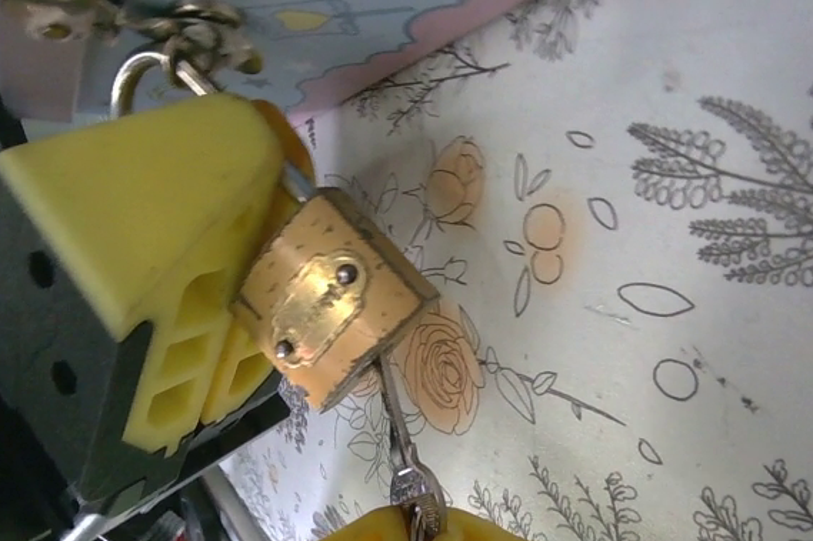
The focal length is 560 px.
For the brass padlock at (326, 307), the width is 28 millimeters.
